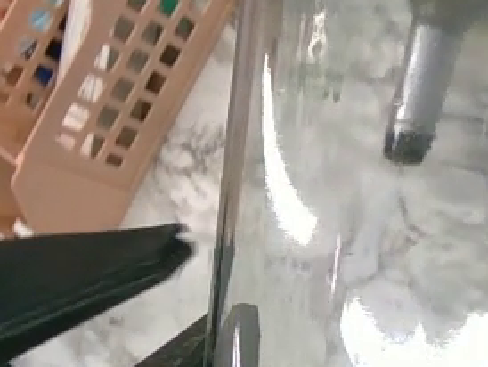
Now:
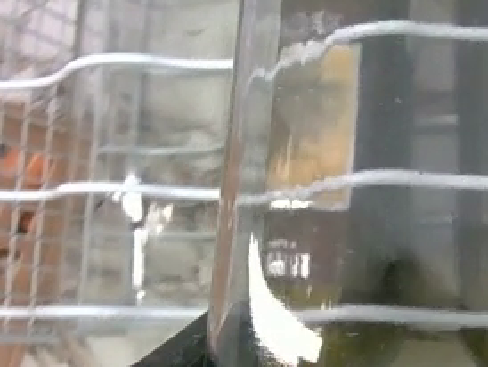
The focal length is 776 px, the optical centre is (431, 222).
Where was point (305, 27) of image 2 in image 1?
out of view
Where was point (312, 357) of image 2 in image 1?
out of view
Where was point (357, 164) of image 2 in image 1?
out of view
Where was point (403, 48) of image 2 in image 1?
out of view
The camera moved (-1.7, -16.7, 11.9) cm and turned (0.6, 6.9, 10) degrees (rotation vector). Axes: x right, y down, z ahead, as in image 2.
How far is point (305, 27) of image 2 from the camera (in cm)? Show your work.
Same point in image 1: out of view, so can't triangulate
Depth by eye ≈ 12.8 cm
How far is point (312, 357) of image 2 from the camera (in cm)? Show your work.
Same point in image 1: out of view, so can't triangulate
Depth by eye ≈ 11.3 cm
